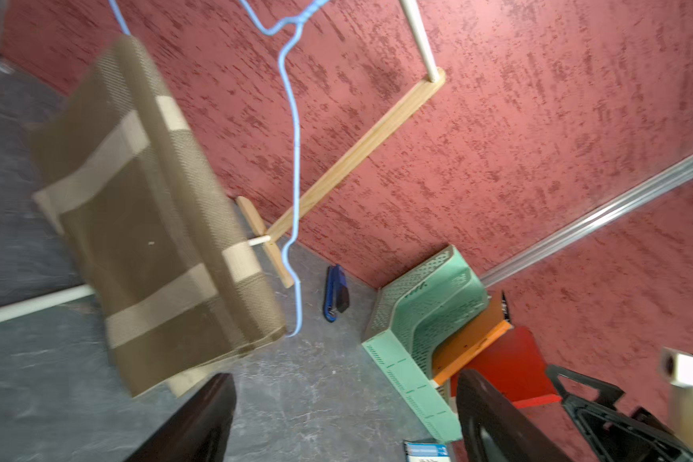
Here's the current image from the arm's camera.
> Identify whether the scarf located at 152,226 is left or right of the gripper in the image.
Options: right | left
left
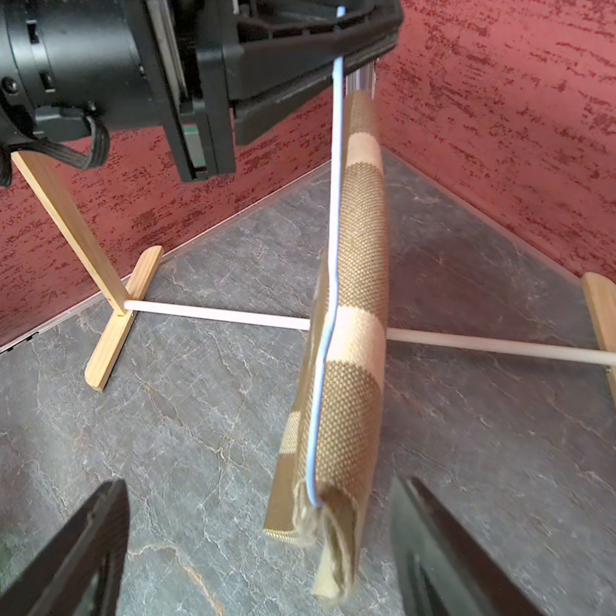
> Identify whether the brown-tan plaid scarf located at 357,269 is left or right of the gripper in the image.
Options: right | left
right
